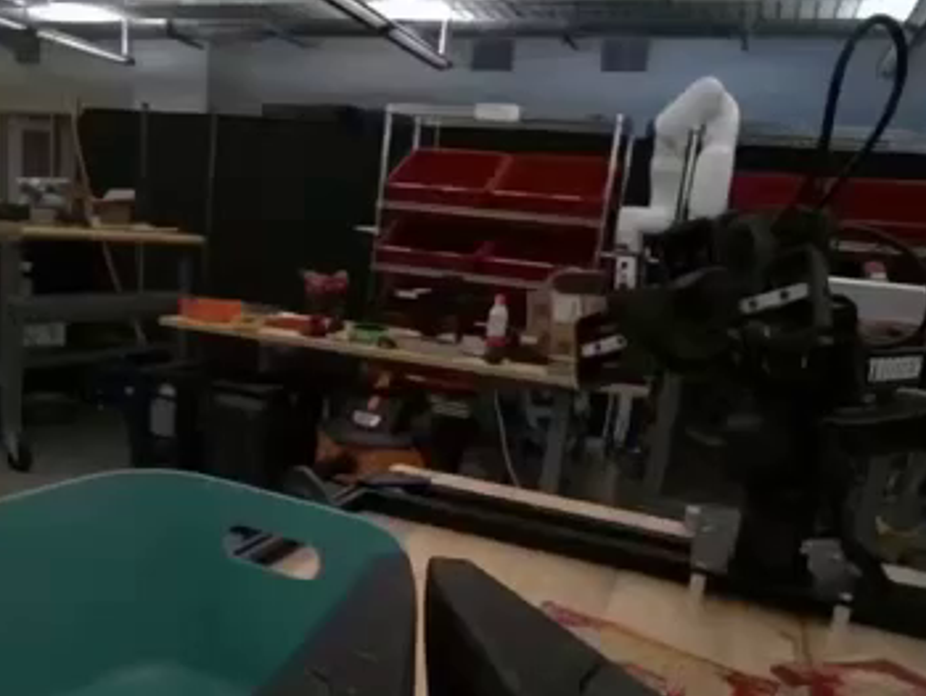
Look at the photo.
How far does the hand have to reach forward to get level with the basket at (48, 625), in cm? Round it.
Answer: 28 centimeters
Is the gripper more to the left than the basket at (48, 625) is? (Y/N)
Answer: N
